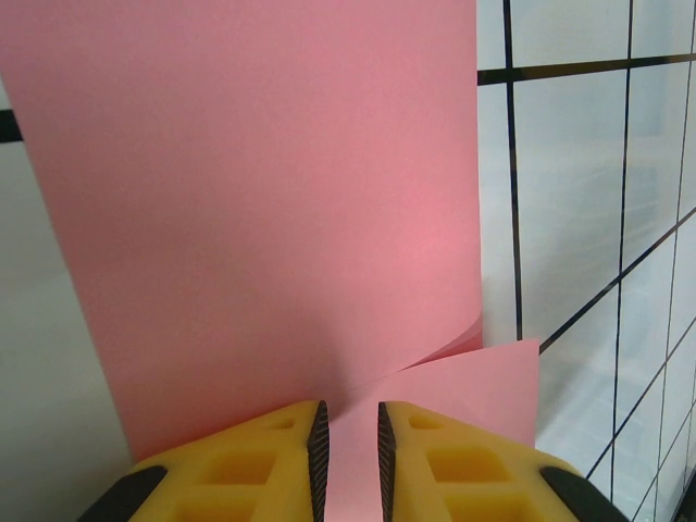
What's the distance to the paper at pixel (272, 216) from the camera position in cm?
8
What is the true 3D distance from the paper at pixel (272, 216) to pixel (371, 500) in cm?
8
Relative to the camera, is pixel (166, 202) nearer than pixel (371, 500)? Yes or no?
yes
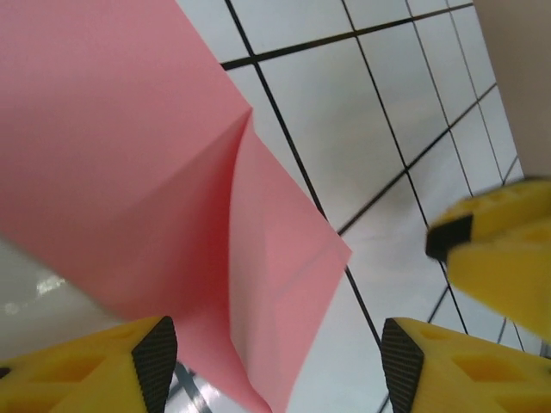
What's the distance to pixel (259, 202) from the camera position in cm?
15
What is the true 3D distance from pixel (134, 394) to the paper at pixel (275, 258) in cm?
9
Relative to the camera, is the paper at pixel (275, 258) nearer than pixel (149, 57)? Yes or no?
no
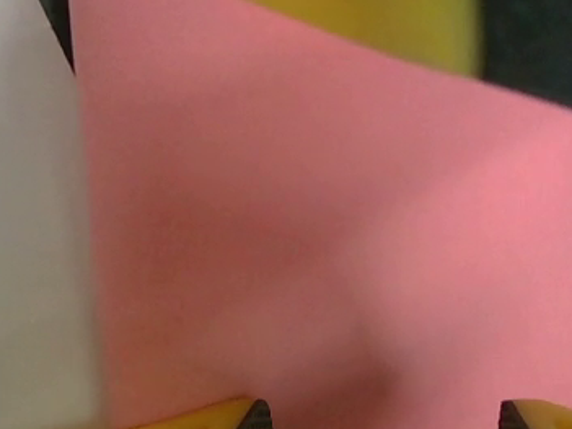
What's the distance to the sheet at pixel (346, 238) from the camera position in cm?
10
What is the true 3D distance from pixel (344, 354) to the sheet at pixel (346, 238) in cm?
2
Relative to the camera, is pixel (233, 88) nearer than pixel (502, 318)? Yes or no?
yes
